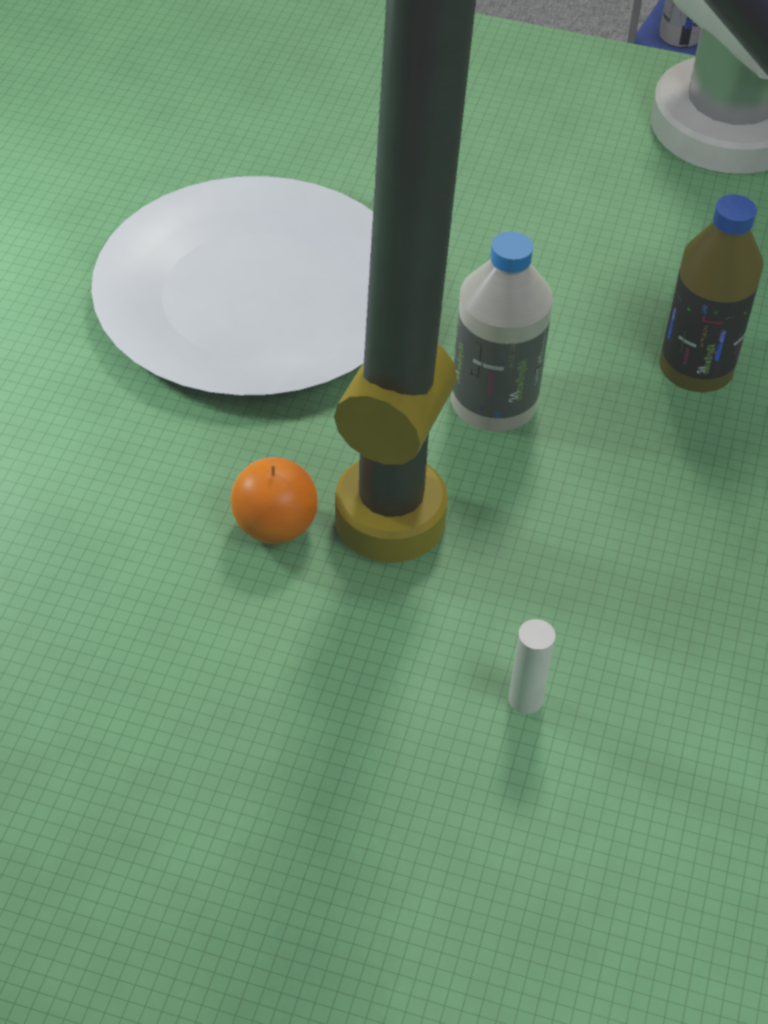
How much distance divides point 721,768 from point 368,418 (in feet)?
1.085

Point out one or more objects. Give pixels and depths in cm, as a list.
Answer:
- plate (240, 285): 135.8 cm

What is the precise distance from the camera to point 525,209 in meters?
1.437

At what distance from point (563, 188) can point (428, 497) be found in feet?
1.372

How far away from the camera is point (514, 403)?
1.244 m

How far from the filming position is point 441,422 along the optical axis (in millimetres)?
1270

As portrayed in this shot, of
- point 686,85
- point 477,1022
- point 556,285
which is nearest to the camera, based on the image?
point 477,1022

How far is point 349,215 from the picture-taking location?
140.0 centimetres

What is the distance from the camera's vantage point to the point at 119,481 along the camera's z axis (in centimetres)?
122.2

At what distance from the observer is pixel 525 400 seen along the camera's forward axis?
1.248m

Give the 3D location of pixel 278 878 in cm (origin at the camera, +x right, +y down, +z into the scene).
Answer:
(-6.6, 23.0, 101.8)

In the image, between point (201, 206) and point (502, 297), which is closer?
point (502, 297)

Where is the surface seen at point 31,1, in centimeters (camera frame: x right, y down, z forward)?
(-35.2, -51.0, 161.9)

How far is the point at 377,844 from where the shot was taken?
1035mm

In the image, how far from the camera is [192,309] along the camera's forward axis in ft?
4.389

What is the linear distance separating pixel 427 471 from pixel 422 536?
5.5 cm

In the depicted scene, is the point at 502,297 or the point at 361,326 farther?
the point at 361,326

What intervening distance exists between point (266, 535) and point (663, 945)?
393 millimetres
